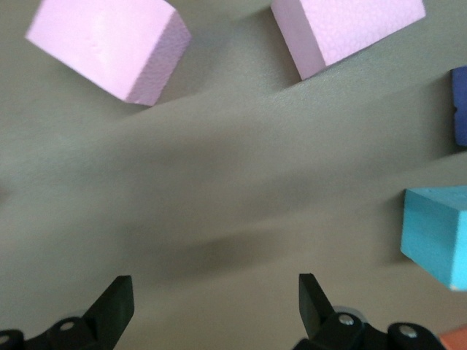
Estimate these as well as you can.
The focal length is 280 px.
Should a stitched panorama frame go on the right or left edge to reveal more space on the light blue block at <435, 211>'s side of the gripper?
Answer:
right
Moving the orange block at <449, 338> away from the photo's centre by pushing: which side is the pusher on, right or left?
Answer:
left
Would the centre of the photo get closer to the orange block at <449, 338> if the orange block at <449, 338> were nudged slightly rightward?
Answer:
no
